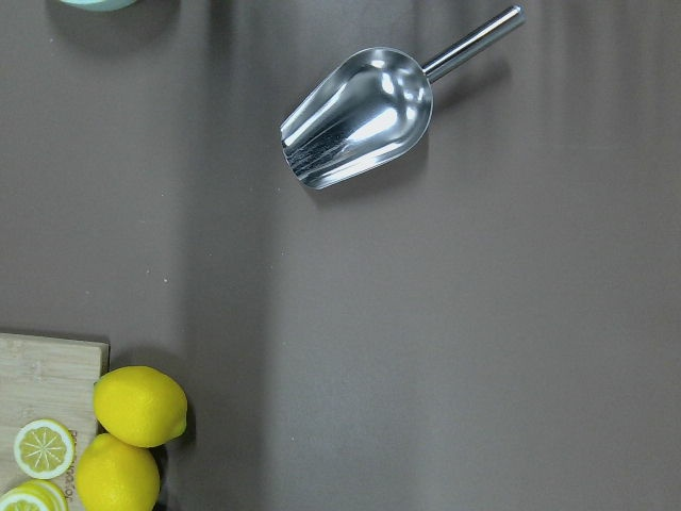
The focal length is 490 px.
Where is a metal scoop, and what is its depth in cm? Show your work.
Pixel: (362, 116)
Edge pixels: (370, 48), (431, 117)
Apparent size = √((431 - 370)² + (117 - 48)²) = 92 px
True size ≈ 8.2 cm
Distance = focal length · true size / apparent size = 490 · 8.2 / 92 = 43.7 cm
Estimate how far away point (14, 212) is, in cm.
49.0
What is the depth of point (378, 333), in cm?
47.7
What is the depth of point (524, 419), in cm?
47.3
